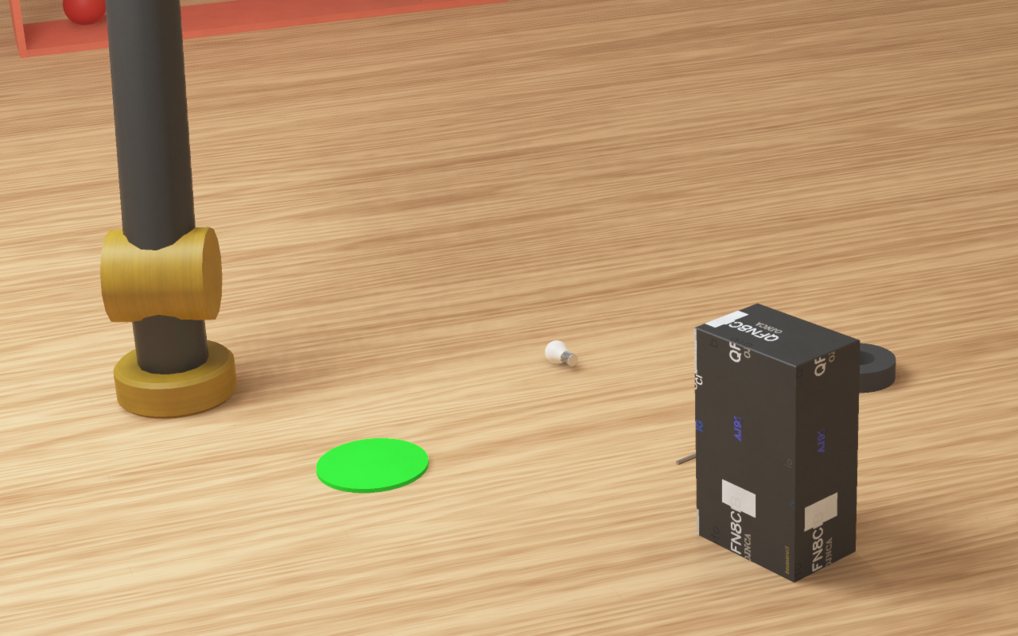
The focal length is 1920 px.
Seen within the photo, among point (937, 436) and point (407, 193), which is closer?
point (937, 436)

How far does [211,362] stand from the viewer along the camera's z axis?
5.731 feet

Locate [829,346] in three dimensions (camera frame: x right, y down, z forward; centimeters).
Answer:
(22.9, 2.0, 136.6)

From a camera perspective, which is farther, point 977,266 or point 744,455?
point 977,266

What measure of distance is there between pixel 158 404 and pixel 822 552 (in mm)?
629

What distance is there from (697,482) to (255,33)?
1789 millimetres

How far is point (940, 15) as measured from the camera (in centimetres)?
294.9

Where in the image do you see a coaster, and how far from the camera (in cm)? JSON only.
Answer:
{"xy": [372, 465], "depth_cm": 160.6}

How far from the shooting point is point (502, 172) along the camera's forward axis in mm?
2337

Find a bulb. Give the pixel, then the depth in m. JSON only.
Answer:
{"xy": [560, 354], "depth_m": 1.776}

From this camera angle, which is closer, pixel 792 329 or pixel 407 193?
pixel 792 329

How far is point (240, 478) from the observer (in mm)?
1604

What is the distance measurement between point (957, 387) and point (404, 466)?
1.640 feet

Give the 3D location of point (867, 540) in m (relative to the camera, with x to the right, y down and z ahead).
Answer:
(0.272, 0.169, 1.456)

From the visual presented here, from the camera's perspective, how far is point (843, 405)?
1.383 m

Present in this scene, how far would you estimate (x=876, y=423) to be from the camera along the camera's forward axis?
1.642 meters

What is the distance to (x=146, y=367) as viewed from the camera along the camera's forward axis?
1733mm

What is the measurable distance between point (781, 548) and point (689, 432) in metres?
0.256

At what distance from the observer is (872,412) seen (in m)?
1.663
